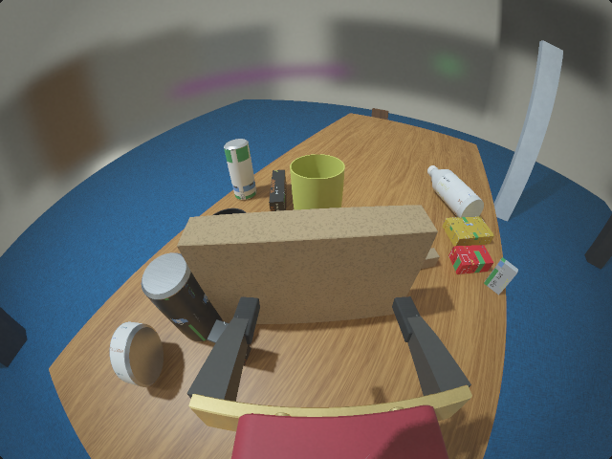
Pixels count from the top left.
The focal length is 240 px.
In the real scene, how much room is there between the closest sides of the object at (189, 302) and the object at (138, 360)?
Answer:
About 1.2 inches.
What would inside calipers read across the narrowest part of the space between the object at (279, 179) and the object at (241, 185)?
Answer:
About 1.6 inches.
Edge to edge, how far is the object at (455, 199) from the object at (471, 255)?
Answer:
About 3.3 inches.
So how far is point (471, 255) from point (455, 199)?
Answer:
About 5.8 inches.
